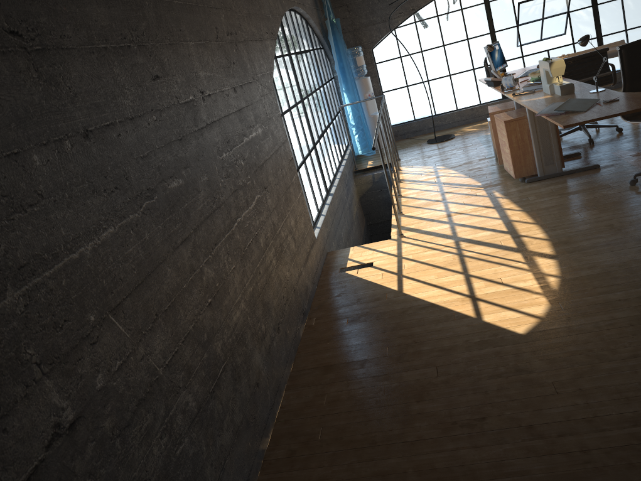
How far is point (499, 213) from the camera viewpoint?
13.9ft

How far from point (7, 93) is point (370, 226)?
620 cm

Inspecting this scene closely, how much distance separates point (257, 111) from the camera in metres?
3.30

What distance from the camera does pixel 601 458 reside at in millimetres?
1921

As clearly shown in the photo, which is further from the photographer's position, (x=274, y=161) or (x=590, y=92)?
(x=590, y=92)

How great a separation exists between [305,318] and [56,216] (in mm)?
2199

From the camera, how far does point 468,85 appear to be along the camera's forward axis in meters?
19.7

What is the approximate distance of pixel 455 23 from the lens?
800 inches

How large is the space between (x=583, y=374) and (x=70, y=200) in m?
2.04

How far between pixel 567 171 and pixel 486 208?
86cm

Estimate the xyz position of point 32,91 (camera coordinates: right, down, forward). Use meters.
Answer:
(-0.72, -0.37, 1.36)

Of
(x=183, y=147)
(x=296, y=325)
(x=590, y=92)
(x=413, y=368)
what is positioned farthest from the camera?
(x=590, y=92)

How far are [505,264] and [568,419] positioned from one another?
1412 millimetres

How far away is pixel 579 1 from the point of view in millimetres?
16447

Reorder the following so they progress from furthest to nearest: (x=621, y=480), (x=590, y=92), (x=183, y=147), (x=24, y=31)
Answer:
1. (x=590, y=92)
2. (x=183, y=147)
3. (x=621, y=480)
4. (x=24, y=31)

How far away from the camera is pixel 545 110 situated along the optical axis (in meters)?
3.60

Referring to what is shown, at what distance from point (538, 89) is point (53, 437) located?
4.50 metres

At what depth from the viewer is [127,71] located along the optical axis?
1.84 meters

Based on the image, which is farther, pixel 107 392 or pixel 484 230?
pixel 484 230

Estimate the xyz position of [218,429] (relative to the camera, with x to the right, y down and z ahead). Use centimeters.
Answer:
(-36, 66, 202)

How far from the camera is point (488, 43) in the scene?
1889 centimetres

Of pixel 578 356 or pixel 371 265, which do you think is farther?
pixel 371 265

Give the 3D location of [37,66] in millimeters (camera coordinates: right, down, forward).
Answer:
(-729, -446, 1389)
